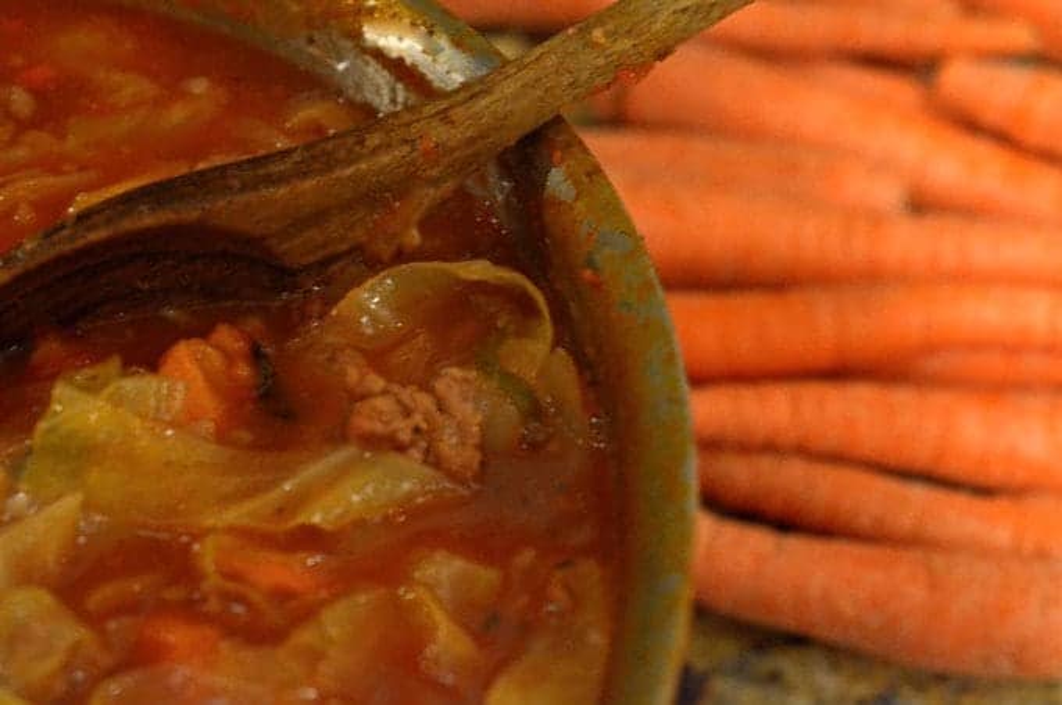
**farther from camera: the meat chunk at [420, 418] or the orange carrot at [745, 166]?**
The orange carrot

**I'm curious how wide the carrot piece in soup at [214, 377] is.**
0.8 inches

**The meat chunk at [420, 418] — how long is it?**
1.0 inches

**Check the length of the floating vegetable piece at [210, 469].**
3.0 inches

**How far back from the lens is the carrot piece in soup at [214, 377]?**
14.5 inches

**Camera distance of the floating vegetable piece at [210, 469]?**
14.2 inches

